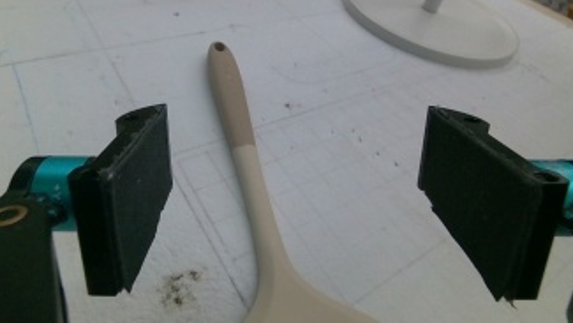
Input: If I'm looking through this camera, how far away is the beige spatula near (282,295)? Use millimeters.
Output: approx. 187 millimetres
